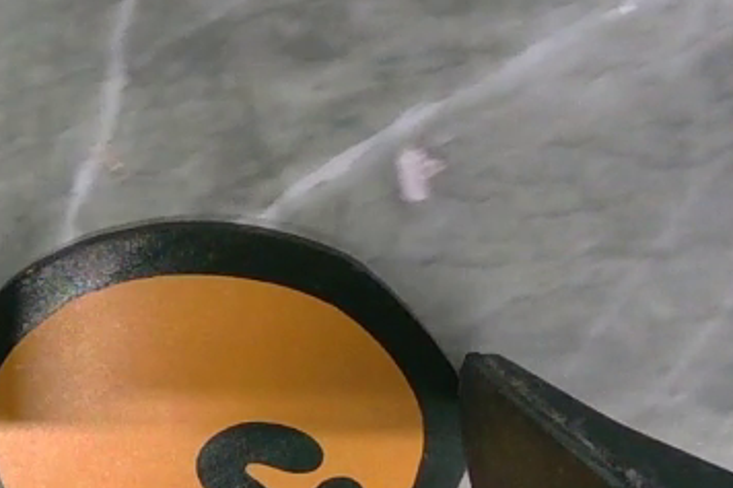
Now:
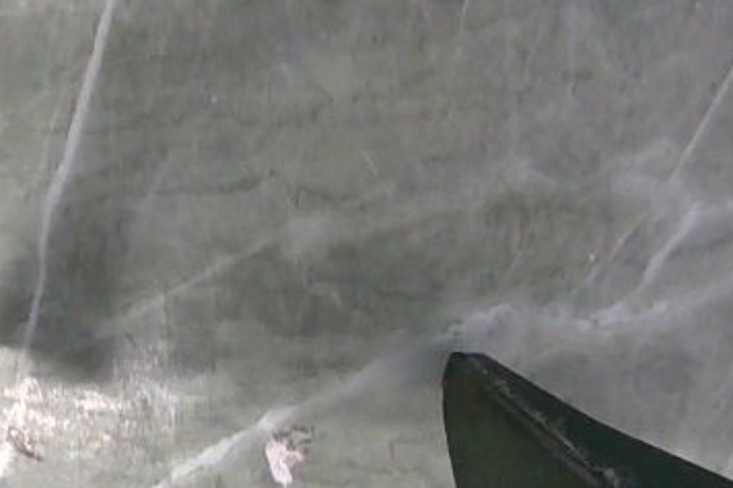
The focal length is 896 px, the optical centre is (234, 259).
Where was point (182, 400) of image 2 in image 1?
[306, 98]
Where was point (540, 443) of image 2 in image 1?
on the gripper
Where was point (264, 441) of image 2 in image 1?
[398, 149]
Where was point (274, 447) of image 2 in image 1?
[409, 157]
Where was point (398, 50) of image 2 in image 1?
out of view
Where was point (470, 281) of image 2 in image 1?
out of view
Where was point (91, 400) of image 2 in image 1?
[193, 101]
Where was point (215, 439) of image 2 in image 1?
[340, 147]
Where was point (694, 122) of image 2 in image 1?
out of view
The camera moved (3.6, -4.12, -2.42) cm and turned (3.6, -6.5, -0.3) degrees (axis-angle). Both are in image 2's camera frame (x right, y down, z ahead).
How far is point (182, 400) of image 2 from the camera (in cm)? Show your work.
Same point in image 1: (306, 98)
Lens distortion: small
Without the rotation = (306, 98) rotated by (-3.6, 6.5, 0.3) degrees = (409, 154)
Shift in y = 154 − 400 = -246 px
Pixels from centre = 154 − 259 = -105 px
Depth = (focal length × move down − pixels from centre × move ahead) / shift = (896 × (-4.12) − (-105) × (-2.42)) / (-246) = (-3691.52 − 254.1) / (-246) = -3945.62 / (-246) = 16.0 cm
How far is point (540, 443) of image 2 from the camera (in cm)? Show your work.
Same point in image 1: it moves with the camera, so can't triangulate
Depth by eye ≈ 10.1 cm
